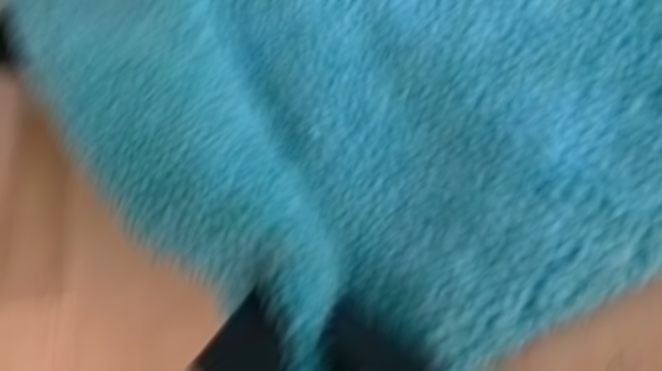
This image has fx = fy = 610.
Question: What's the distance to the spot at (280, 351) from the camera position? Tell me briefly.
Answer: The depth is 7.9 cm.

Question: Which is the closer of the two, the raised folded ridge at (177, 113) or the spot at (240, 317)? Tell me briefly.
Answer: The closer one is the spot at (240, 317).

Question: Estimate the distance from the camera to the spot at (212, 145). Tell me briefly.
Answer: About 11.5 cm.

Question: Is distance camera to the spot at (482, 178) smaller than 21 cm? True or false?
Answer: True.

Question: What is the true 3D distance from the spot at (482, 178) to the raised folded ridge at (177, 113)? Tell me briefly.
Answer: I get 5.8 cm.

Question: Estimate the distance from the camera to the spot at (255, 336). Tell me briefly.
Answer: Roughly 8.2 cm.

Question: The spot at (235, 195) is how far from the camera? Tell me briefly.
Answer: About 10.9 cm.

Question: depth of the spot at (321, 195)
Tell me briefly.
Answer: That's 11.9 cm.

